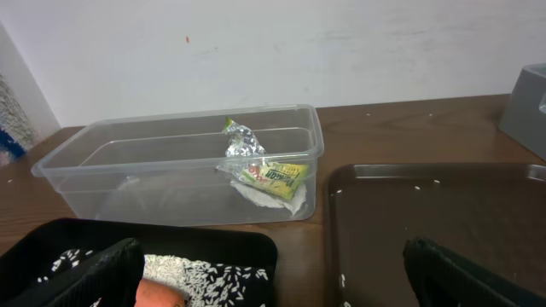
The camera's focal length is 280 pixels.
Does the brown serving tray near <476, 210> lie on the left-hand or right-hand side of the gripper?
Right
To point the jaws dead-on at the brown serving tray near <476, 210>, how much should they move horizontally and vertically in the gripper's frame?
230 millimeters to the right; 123 millimeters down
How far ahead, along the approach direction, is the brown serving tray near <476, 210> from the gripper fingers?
183 millimeters
